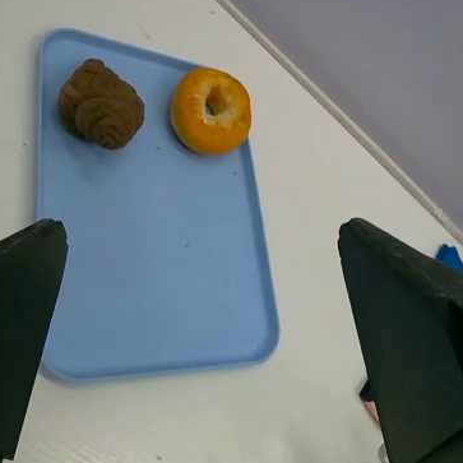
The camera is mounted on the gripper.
Sweeping the brown croissant-shaped bread at (101,103) farther from the orange bagel at (212,110): fingers go on which side of the brown croissant-shaped bread at (101,103), right or left, in the camera view?
Options: right | left
right
Which half of a mirrored copy of this photo contains the brown croissant-shaped bread at (101,103), left or right?
Options: left | right
right
